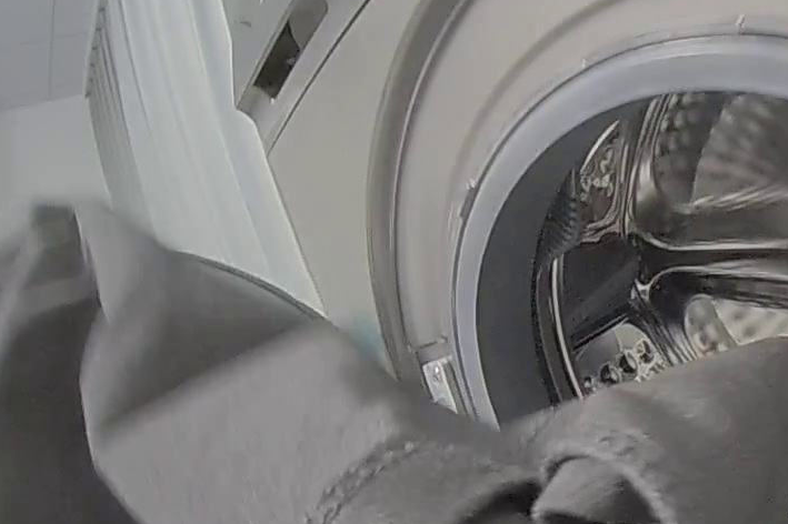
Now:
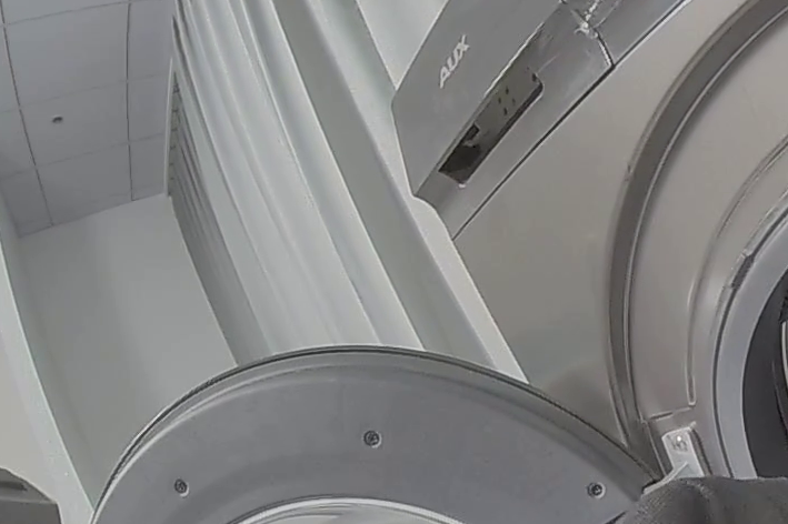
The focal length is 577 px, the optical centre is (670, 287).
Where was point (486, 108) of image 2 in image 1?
[286, 25]
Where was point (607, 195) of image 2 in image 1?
[371, 117]
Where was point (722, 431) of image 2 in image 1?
[464, 363]
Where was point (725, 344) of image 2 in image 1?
[460, 275]
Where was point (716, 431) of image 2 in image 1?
[459, 363]
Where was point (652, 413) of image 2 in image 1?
[418, 344]
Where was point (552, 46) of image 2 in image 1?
out of view
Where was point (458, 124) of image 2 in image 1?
[266, 40]
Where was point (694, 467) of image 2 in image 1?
[448, 401]
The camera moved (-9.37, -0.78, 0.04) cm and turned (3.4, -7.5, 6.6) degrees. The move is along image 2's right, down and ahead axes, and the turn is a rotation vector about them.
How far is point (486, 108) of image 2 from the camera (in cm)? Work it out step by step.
Match in image 1: (286, 25)
Lens distortion: too large to triangulate
Estimated depth ≈ 31.7 cm
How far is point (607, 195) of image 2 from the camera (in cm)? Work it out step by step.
Match in image 1: (371, 117)
Lens distortion: too large to triangulate
Estimated depth ≈ 29.6 cm
